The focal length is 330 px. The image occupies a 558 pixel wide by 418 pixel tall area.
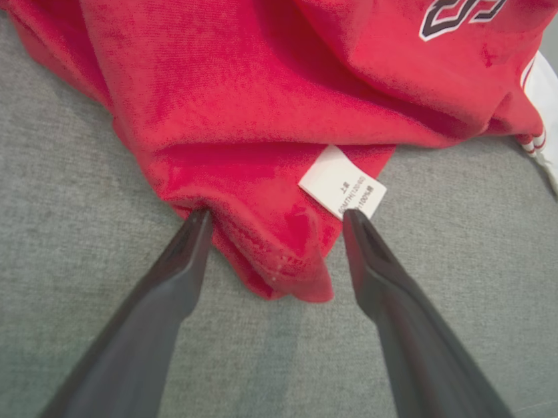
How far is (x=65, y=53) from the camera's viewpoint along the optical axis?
0.091 meters

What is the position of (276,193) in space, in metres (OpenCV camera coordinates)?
(-0.001, -0.005, 0.121)

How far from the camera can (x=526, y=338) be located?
186 millimetres

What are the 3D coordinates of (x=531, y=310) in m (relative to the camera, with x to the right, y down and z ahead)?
(0.146, 0.059, 0.191)

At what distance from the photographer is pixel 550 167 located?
0.219 metres

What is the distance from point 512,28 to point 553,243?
0.138m

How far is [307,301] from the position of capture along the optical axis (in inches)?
4.84

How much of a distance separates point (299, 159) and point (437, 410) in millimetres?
92

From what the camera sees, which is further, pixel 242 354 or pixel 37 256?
pixel 242 354

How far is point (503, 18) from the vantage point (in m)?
0.190

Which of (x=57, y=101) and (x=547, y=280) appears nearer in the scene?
(x=57, y=101)

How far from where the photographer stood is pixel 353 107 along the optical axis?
12.8 centimetres

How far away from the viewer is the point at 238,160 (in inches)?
4.55

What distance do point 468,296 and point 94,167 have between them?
174 millimetres

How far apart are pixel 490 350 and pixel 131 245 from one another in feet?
0.592

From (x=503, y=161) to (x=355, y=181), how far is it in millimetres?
126

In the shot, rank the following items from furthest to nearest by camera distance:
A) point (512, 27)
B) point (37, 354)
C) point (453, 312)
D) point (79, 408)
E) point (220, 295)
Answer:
point (512, 27) > point (453, 312) > point (220, 295) > point (37, 354) > point (79, 408)

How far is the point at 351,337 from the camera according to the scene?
132 mm

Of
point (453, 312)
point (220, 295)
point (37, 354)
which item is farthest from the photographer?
point (453, 312)

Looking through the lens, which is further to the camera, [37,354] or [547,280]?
[547,280]

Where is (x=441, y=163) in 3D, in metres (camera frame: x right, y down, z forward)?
(0.085, -0.023, 0.172)

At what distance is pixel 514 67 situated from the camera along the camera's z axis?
20.6 centimetres

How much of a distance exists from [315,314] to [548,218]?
0.191 meters
